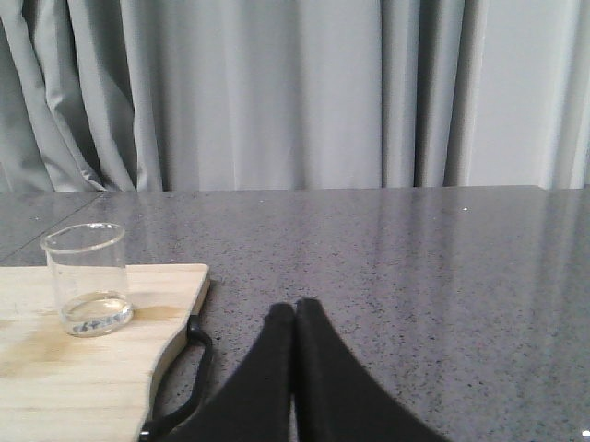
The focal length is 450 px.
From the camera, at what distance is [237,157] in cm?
70.1

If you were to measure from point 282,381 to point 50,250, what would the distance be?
24.5cm

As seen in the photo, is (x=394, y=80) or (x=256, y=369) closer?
(x=256, y=369)

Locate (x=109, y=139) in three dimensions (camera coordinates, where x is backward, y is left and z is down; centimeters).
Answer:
(-67.1, 27.9, -10.6)

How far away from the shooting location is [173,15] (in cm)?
67.3

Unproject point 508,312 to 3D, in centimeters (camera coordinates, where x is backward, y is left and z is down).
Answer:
(-34.7, -16.0, 7.7)

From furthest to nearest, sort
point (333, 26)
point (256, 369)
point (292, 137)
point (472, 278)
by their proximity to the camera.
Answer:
point (292, 137)
point (333, 26)
point (472, 278)
point (256, 369)

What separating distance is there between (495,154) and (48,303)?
0.633m

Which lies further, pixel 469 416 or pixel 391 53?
pixel 391 53

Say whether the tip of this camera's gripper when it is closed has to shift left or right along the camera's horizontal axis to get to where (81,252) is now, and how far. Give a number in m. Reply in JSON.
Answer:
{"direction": "left", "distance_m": 0.132}

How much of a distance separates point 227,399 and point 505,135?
71.8 centimetres

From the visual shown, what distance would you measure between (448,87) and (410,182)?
0.505 ft

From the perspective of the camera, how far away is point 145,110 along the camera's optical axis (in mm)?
666

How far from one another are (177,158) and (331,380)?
2.260ft

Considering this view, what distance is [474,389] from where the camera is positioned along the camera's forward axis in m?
0.266

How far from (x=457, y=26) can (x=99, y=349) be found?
620mm

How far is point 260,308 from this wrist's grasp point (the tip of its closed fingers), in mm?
246

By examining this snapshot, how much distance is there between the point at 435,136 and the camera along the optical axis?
69.9 cm

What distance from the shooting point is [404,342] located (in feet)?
1.021

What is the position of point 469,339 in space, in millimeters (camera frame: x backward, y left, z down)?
(-314, -118, 88)

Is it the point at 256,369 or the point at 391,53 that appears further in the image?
the point at 391,53

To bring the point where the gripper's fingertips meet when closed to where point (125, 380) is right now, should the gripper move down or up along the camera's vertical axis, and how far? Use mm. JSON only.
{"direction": "down", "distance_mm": 61}

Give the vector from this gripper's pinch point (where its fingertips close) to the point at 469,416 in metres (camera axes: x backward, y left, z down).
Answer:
(-0.128, -0.091, 0.079)

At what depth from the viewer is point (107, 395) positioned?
237 mm

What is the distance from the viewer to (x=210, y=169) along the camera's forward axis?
73.1 cm

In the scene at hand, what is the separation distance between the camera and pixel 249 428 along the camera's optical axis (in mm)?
64

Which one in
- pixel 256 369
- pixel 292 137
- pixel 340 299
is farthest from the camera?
pixel 292 137
